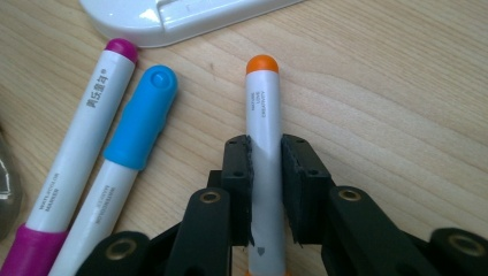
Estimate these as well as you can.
1. To drag the orange cap at x=261, y=62 away from the blue cap at x=143, y=121, should I pull it leftward in the picture?
A: yes
B: no
B
2. In the camera image, is it false that the orange cap at x=261, y=62 isn't on the blue cap at x=143, y=121's right?
A: yes
B: no
A
3. With y pointing up, when moving the mouse from the orange cap at x=261, y=62 to the blue cap at x=143, y=121, is the vertical offset negative or positive?
A: positive
B: negative
B
